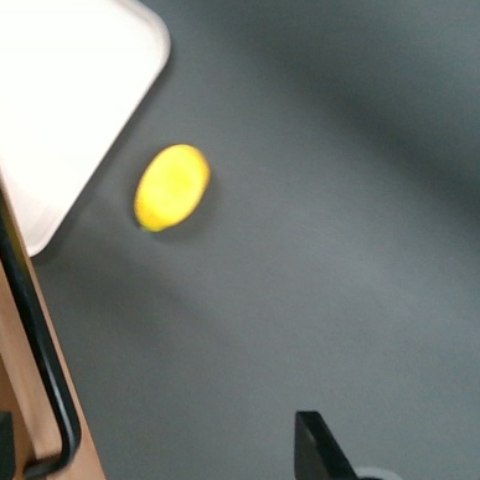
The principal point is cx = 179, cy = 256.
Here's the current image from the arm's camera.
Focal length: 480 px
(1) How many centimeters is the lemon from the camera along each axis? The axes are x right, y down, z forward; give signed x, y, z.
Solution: (-0.3, -6.8, 42.8)
